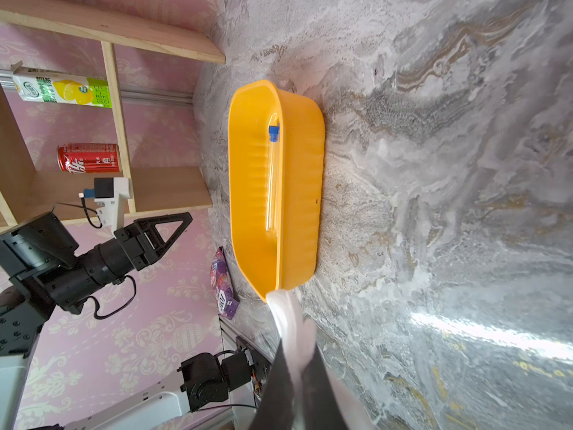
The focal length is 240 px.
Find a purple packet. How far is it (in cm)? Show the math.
Pixel: (227, 303)
Endpoints: (215, 255), (231, 318)
Apparent size = sqrt((231 - 215)^2 + (318 - 255)^2) = 65 px
Real size: about 17.3 cm
Distance from the camera = focal length * real size / apparent size = 240 * 17.3 / 65 = 63.9 cm
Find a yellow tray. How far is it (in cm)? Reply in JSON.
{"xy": [263, 251], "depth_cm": 40.3}
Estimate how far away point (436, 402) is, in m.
0.196
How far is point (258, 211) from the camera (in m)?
0.403
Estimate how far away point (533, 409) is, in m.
0.144
